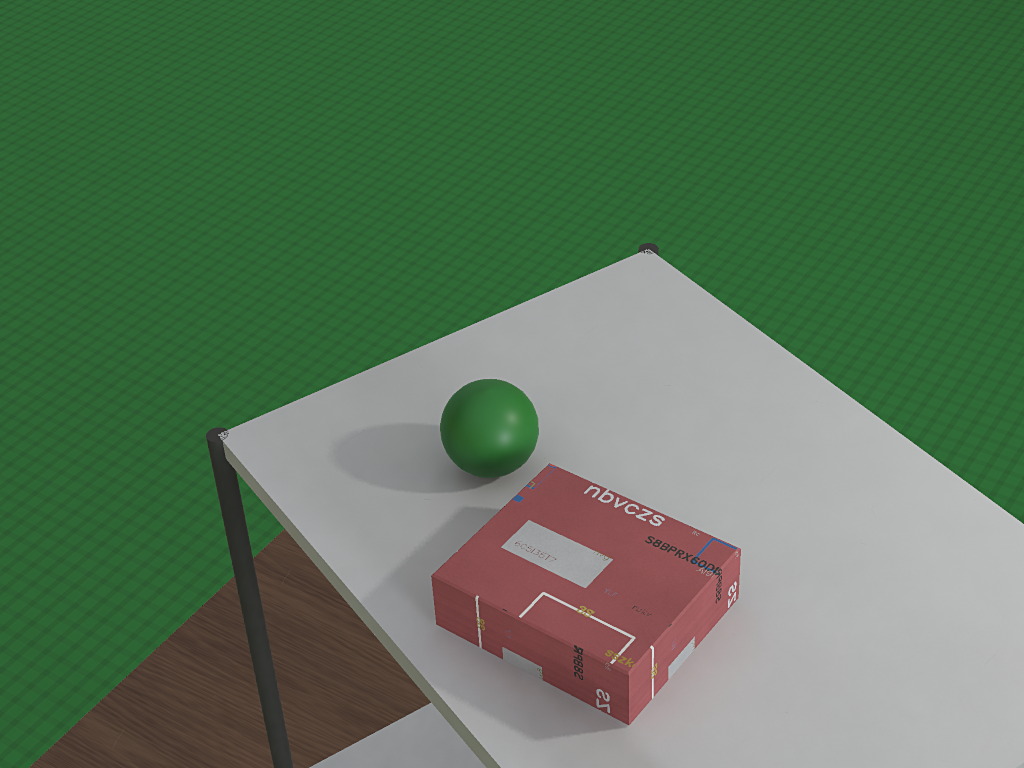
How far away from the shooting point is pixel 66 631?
233.4 centimetres

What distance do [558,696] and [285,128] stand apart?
2.87m

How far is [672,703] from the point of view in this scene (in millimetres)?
602

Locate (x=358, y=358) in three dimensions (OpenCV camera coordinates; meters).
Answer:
(-0.248, -0.041, 2.780)

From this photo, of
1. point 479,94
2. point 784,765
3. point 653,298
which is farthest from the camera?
point 479,94

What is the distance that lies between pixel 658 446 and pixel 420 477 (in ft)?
0.32

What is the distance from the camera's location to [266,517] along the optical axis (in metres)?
2.49

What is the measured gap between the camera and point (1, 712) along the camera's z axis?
222.6 centimetres

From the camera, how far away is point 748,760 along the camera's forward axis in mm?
581

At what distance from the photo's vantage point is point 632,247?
299.2 centimetres

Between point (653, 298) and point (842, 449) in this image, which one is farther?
point (653, 298)

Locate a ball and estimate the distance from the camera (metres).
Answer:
[489, 428], 0.673 metres

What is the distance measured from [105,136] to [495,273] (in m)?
0.93

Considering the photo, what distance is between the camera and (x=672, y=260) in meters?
2.96

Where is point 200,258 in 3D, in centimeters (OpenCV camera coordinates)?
(-54.7, -22.0, 302.6)

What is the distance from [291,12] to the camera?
3.76 m

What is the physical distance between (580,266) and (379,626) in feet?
7.68

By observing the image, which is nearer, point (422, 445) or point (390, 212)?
point (422, 445)
